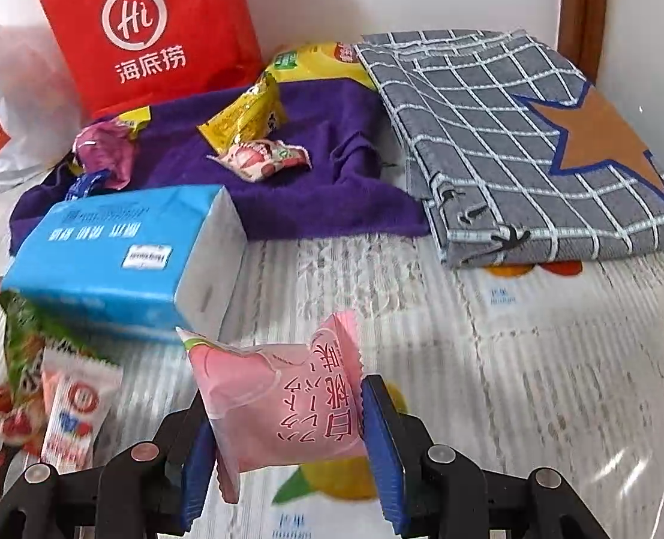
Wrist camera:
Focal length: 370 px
Give a pixel on the fruit-print tablecloth, and its distance along the optical axis in centimetres.
(556, 361), 17.2 cm
How far are the surface at (34, 243) and the surface at (284, 527) from each other? (in centimetres)
22.8 cm
Along the viewing direction, how far away is the surface at (153, 31)? (in centimetres)
30.8 cm
Point to a yellow packet.
(248, 118)
Find the grey checked cloth and give the pixel.
(526, 139)
At which pixel can you see the pink peach snack packet, and how far away, in centimetres?
(281, 403), 10.0 cm
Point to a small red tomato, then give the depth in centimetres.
Not in this picture
